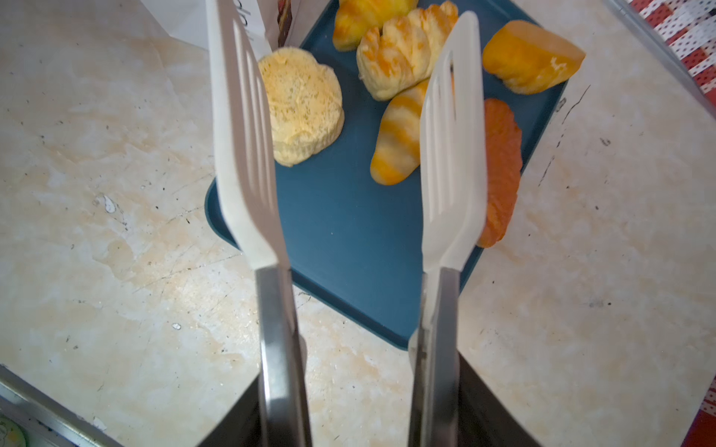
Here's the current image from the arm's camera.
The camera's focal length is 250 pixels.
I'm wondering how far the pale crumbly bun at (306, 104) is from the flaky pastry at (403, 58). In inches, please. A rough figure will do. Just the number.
4
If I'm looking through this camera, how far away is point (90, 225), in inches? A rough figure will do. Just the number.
9
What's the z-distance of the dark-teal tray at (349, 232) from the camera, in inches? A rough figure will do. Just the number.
10
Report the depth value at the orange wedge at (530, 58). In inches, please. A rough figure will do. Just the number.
9
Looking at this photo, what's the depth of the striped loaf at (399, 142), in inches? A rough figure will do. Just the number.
9
